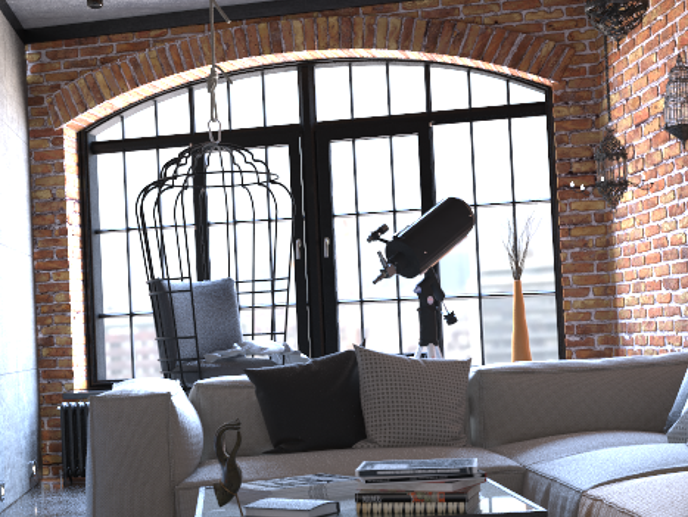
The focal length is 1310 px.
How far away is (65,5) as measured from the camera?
7374 mm

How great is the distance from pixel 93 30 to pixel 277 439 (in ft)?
13.0

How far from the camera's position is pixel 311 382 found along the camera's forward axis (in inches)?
183

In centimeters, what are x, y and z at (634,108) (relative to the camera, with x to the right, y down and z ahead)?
(143, -74, 655)

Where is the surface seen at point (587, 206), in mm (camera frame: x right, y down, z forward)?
(1309, -276, 7142)

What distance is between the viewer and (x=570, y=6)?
7.21 m

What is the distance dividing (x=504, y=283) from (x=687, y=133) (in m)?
39.6

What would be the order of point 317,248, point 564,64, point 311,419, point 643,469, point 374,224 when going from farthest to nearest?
point 374,224
point 317,248
point 564,64
point 311,419
point 643,469

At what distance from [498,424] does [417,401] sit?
42 centimetres

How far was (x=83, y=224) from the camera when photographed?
799cm

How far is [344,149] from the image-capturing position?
45.8m

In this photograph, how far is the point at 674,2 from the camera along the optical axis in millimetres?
5946

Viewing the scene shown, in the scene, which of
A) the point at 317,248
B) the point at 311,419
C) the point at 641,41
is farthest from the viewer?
the point at 317,248

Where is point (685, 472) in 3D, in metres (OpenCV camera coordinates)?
(0.89, 0.56, 3.45)

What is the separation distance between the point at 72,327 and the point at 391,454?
3887 mm

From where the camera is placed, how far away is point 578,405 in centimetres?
484

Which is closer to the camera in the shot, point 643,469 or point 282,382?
point 643,469

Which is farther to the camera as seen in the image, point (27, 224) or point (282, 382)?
point (27, 224)

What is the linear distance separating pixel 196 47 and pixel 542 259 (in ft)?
125

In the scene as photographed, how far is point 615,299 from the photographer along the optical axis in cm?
698

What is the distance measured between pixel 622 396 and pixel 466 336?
4043 cm

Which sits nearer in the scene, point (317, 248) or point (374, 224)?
point (317, 248)

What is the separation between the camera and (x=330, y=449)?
15.1 feet
